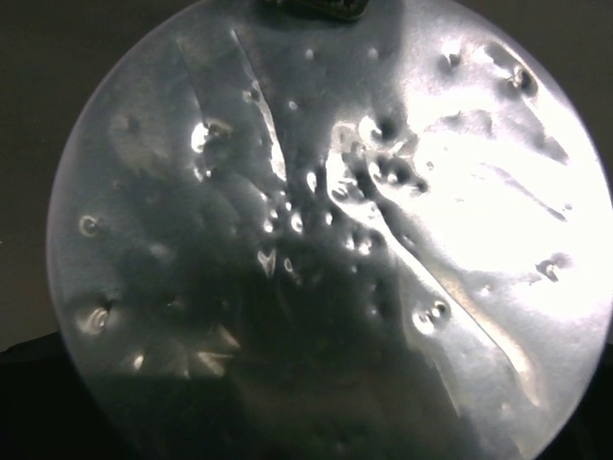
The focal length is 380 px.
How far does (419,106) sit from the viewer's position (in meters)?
0.058

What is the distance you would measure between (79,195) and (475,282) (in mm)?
60

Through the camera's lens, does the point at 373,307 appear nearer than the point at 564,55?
Yes

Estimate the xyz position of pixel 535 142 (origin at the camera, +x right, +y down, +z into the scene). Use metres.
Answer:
(0.035, -0.014, 0.057)

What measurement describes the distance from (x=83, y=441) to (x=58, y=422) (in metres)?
0.011

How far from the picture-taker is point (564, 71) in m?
0.168

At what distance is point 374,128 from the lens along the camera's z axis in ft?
0.188

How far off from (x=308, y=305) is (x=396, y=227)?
0.65 inches

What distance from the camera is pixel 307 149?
2.23 inches

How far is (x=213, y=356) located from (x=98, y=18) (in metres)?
0.192

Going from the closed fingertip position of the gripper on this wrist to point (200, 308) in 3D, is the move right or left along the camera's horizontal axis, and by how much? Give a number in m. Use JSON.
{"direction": "left", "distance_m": 0.016}

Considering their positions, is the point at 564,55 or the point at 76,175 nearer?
the point at 76,175

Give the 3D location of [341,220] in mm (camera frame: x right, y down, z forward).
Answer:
(4, -1, 54)

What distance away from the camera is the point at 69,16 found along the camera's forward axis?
176 millimetres

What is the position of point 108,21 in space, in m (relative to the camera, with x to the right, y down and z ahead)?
(-0.096, -0.099, 0.175)

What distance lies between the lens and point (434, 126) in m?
0.058

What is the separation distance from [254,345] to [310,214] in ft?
0.066

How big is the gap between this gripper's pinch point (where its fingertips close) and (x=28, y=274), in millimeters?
118

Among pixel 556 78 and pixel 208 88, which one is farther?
pixel 556 78

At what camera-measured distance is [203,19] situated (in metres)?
0.062

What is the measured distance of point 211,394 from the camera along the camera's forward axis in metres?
0.051

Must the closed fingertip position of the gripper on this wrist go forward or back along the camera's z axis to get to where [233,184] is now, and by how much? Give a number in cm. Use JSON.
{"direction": "back", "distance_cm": 9.3}

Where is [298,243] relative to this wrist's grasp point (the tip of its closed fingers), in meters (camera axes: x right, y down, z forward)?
(-0.003, -0.017, -0.096)

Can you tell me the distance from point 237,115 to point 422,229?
0.033 metres

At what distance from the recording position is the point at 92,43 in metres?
0.173
